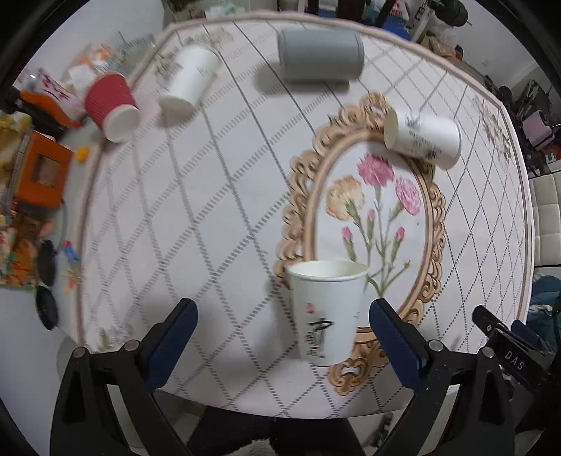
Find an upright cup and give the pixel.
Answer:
[327, 311]

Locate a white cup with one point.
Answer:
(191,79)

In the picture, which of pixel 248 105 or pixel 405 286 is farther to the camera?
pixel 248 105

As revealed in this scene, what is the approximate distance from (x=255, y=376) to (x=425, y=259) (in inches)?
10.75

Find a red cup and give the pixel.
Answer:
(112, 104)

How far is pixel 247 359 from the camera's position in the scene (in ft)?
0.752

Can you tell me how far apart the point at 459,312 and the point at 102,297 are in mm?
563

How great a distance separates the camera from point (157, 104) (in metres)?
0.270

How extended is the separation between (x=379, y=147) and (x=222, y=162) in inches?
8.27

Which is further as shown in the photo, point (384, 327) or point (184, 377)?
point (184, 377)

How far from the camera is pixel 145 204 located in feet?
0.825

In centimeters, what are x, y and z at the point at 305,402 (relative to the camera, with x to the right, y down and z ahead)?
(3.4, 23.7, 22.1)

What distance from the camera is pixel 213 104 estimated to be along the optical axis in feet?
0.877

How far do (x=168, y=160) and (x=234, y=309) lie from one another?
0.708 ft

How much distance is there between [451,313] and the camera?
23.4 centimetres

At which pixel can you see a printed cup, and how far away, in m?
(422, 138), 0.199 m

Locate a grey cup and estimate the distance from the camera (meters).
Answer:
[321, 56], 0.197 meters

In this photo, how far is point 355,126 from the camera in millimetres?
263

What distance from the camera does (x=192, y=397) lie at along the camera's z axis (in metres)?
0.220

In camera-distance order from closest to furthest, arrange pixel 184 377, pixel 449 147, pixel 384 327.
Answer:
pixel 384 327
pixel 449 147
pixel 184 377

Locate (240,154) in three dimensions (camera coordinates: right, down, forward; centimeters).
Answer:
(-5.0, -9.3, 25.8)

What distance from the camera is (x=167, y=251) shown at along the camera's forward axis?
0.803 ft
